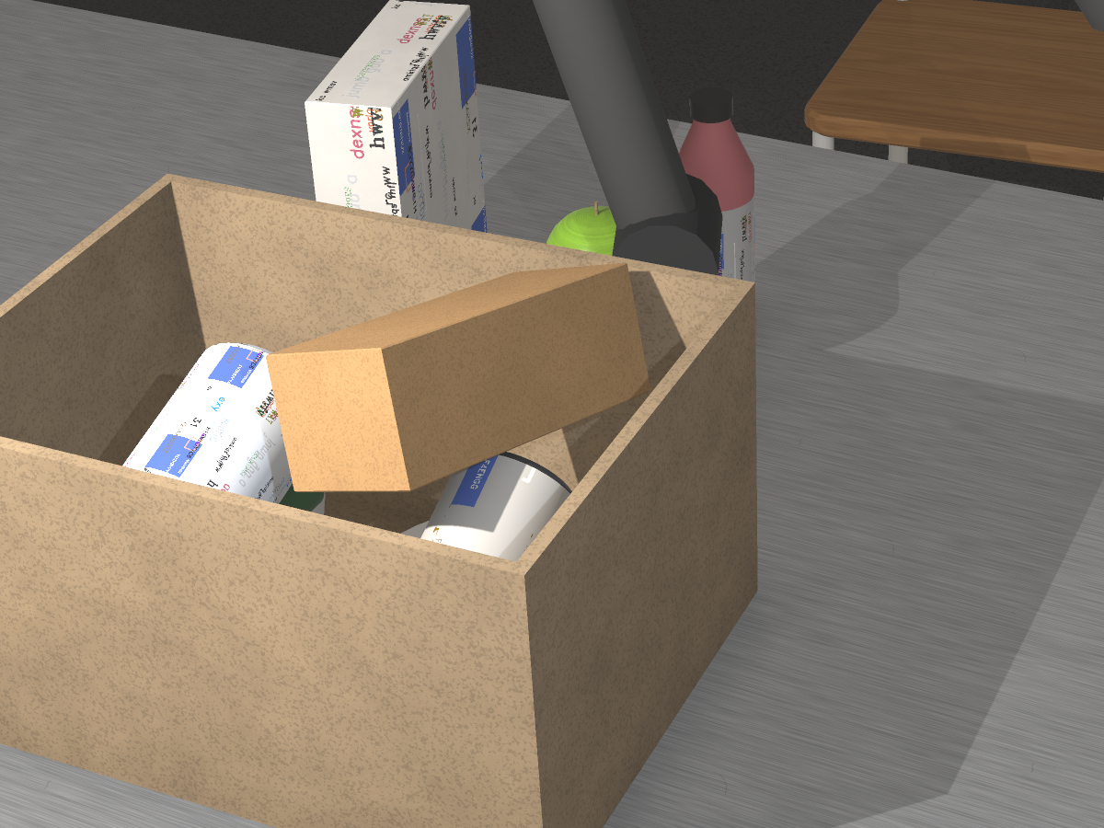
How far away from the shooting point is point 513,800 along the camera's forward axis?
124.3 centimetres

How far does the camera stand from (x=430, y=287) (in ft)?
4.85

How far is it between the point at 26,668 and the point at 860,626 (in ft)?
1.62

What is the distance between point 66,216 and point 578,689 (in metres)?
0.88

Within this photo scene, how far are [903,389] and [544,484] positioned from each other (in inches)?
17.95

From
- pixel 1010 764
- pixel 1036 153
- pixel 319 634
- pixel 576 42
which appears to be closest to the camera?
pixel 319 634

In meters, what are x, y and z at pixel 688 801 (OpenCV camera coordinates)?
(0.076, 0.215, 1.341)

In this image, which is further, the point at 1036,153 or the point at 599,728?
the point at 1036,153

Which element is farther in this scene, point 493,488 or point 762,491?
point 762,491

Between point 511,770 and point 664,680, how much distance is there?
167 mm

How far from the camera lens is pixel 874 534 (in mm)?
1542

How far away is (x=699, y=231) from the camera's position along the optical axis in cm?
159.1

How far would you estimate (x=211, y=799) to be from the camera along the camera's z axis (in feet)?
4.44

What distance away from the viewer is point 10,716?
139.6cm

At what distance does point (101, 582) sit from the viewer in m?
1.30

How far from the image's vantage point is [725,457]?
1.39 m

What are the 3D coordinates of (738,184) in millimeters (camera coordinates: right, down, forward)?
(129, -159, 1679)

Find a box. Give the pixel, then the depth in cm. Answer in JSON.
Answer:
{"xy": [457, 379], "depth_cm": 127.5}
